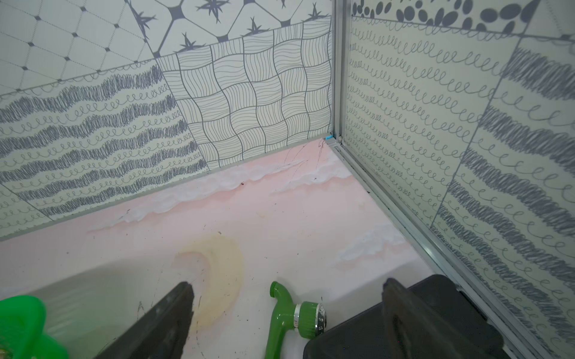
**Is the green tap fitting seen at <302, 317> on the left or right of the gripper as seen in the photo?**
right

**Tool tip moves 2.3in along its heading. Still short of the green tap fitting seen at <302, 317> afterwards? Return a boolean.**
true

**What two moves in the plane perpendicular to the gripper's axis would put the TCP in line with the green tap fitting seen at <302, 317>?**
right 0.8in; down 6.7in

